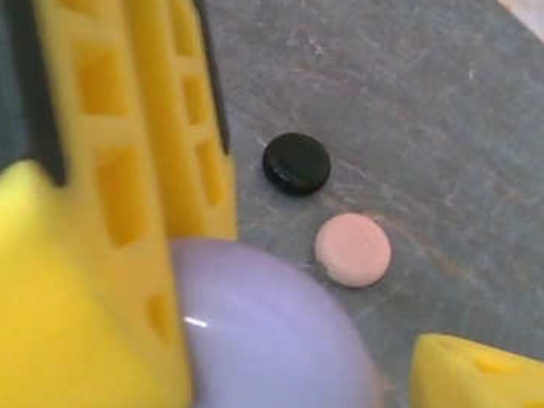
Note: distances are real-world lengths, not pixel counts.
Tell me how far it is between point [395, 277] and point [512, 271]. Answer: Straight line: 87mm.
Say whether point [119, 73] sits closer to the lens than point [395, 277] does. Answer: Yes.
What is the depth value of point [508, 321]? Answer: It's 410mm away.
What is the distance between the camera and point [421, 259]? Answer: Estimated at 422mm.
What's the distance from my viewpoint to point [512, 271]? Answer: I'd estimate 431mm.
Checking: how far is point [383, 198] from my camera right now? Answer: Approximately 442mm.
